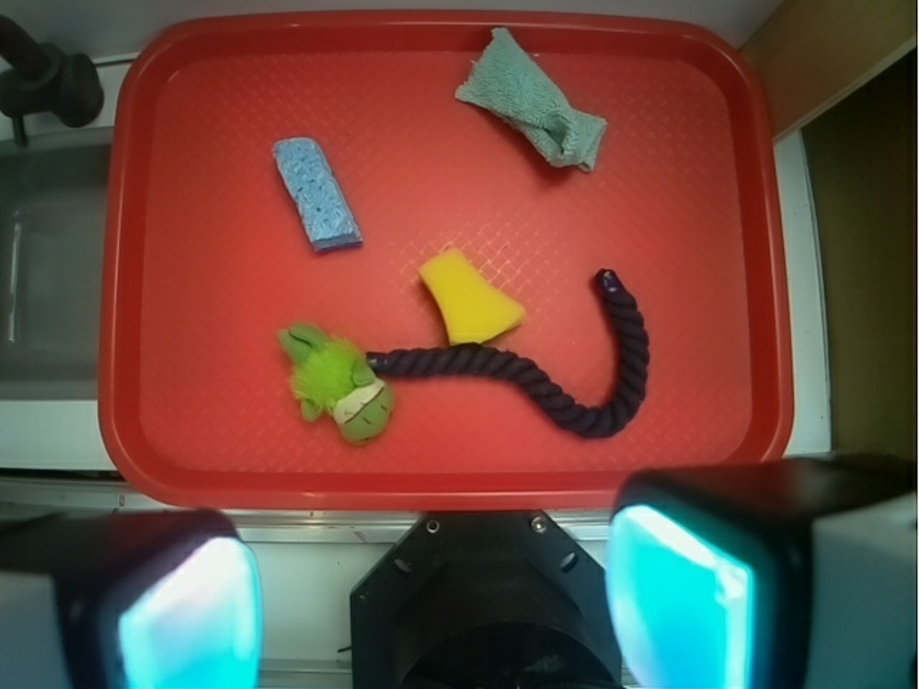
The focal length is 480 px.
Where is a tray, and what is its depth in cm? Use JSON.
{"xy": [216, 316], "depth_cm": 26.7}
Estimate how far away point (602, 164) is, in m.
0.283
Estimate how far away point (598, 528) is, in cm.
26.3
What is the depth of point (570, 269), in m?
0.276
